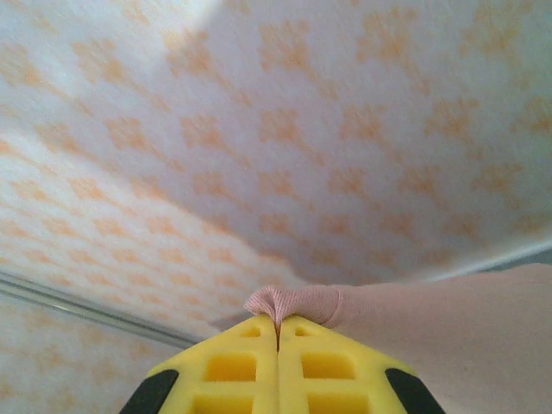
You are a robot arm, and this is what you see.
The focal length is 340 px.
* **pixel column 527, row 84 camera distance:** 0.329 m
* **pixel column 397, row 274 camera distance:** 0.618 m
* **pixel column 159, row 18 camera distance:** 0.303 m
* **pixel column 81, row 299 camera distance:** 0.798 m
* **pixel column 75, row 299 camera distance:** 0.791 m
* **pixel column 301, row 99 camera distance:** 0.359 m
